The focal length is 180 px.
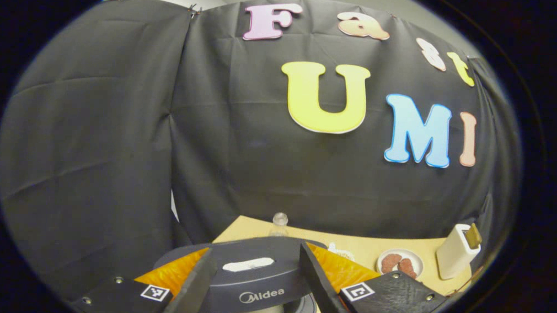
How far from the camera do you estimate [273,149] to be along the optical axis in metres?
0.70

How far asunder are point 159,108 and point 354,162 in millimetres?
874

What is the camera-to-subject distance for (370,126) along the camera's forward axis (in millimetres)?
623

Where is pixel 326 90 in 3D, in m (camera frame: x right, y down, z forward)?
(0.198, -0.298, 0.642)

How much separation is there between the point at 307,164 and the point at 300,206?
0.21m

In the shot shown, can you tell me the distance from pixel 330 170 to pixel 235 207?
47.1 cm

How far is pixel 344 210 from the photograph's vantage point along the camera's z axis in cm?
69.3

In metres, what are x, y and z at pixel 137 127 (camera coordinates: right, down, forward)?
(-0.563, -0.148, 0.538)

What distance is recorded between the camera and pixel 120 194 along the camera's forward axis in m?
0.45

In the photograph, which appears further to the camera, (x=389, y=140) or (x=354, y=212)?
(x=354, y=212)

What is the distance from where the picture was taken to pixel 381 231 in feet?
2.20

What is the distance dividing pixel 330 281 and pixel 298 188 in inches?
25.08

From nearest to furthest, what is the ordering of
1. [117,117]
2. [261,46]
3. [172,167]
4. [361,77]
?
[117,117] → [361,77] → [261,46] → [172,167]

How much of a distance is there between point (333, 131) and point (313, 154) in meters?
0.13

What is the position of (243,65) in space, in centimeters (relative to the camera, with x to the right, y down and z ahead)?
(-14.0, -46.4, 67.6)

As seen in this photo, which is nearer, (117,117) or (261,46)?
(117,117)

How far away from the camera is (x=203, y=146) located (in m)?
0.72

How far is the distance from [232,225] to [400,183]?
76.7 centimetres

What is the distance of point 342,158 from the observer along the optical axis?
0.66 metres

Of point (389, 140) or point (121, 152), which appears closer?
point (121, 152)

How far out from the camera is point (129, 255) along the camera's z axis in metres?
0.42

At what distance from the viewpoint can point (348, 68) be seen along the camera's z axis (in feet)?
1.97

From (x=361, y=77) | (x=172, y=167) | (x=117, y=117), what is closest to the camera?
(x=117, y=117)
